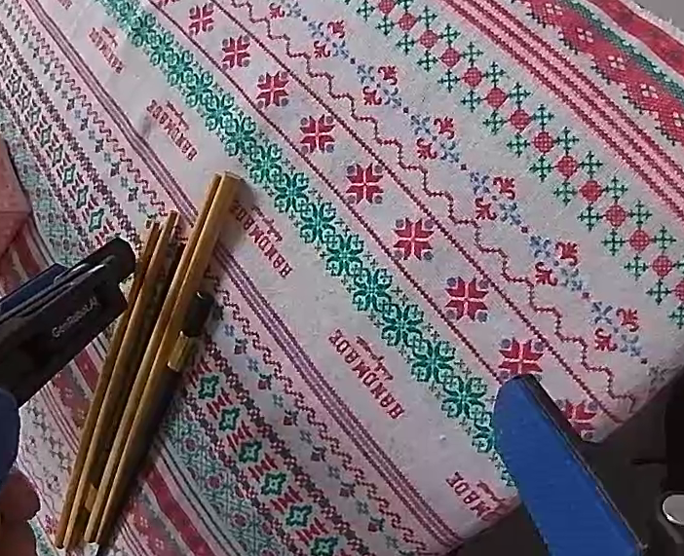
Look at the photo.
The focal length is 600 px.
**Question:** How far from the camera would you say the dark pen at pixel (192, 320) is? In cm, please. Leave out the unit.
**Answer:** 26.5

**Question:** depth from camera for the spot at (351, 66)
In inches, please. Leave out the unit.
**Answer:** 8.6

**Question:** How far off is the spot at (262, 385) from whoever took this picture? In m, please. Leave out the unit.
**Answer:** 0.251

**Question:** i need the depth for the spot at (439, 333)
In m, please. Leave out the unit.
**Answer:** 0.212

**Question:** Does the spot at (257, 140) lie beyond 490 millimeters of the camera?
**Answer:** no

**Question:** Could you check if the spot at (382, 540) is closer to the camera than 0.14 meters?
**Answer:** no

